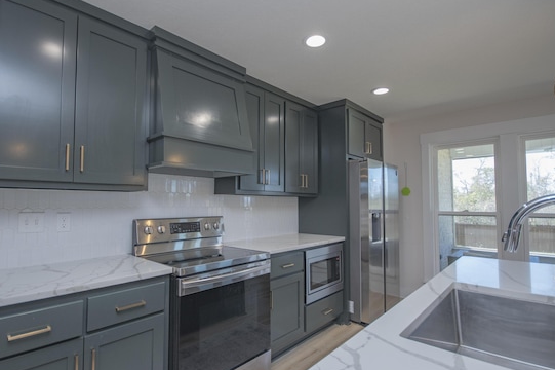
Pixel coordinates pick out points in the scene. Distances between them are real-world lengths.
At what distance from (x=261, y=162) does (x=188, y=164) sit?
3.14 feet

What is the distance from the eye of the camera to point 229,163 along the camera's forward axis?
2292 mm

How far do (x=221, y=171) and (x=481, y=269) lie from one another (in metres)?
1.70

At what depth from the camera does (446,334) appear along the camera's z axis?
116 cm

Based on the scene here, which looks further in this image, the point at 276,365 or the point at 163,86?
the point at 276,365

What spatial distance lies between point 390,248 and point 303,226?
101 centimetres

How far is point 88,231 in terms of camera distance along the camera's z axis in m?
1.95

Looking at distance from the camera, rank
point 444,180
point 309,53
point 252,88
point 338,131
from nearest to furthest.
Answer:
point 309,53, point 252,88, point 338,131, point 444,180

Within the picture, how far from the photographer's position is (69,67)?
1651 millimetres

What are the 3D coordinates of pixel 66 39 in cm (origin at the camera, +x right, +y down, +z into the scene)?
(-116, -79, 165)

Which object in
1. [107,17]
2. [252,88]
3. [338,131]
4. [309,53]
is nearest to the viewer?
[107,17]

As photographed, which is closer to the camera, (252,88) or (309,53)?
(309,53)

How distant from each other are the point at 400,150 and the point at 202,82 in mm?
3084

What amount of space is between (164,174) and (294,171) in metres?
1.34

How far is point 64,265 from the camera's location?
174 cm

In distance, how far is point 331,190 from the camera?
3.40 meters

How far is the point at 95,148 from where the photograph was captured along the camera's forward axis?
174cm

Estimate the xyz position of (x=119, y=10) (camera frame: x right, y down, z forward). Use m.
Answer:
(-0.93, -1.02, 1.79)

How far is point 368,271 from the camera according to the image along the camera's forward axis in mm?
3280

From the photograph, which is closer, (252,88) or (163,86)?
(163,86)

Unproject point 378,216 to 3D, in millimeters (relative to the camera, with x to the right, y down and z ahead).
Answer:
(1083, 341, 3417)

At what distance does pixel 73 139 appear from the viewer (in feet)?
5.42

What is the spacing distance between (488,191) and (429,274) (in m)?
1.21
